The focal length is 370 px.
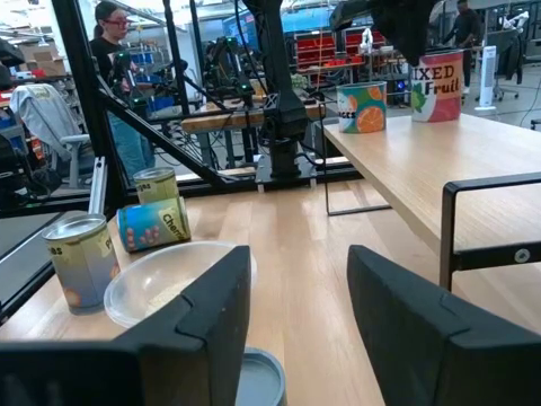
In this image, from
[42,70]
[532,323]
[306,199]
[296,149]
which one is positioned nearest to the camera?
[532,323]

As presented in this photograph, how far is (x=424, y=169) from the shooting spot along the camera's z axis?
1.021 feet

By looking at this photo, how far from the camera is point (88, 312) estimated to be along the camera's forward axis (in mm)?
420

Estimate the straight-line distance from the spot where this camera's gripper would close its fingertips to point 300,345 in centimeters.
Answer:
25.4

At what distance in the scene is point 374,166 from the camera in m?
0.336

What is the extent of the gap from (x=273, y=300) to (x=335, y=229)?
0.599ft

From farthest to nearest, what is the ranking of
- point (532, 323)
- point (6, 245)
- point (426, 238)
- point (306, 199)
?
1. point (6, 245)
2. point (306, 199)
3. point (532, 323)
4. point (426, 238)

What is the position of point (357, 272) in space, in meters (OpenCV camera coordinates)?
(0.023, 0.019, 0.098)

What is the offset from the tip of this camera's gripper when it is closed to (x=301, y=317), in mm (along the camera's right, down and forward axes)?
(21, 99, 264)

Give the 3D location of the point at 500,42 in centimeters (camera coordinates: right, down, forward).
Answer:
(256.4, -178.7, 401.7)

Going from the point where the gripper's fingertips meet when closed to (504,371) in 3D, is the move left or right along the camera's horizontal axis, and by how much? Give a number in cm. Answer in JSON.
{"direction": "right", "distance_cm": 2.0}

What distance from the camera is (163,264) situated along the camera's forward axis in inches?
17.39

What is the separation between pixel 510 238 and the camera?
0.600ft

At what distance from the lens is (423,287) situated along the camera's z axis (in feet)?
0.251

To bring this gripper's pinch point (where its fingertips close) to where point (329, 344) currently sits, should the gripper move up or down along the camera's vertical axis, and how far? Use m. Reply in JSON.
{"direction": "down", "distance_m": 0.111}

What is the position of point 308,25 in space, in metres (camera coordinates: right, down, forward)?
(0.413, -1.951, 3.989)

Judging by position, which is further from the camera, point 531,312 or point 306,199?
point 306,199

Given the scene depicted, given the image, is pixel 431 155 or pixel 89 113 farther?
pixel 89 113

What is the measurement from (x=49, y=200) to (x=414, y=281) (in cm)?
91.1

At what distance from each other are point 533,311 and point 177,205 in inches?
17.88

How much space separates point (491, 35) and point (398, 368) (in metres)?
4.968

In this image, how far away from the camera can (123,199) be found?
768 millimetres

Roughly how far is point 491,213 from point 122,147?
2.457 feet

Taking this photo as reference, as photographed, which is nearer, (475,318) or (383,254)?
(475,318)

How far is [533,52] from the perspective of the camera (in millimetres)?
4154

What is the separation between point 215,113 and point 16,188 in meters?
1.250

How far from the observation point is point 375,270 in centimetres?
8.6
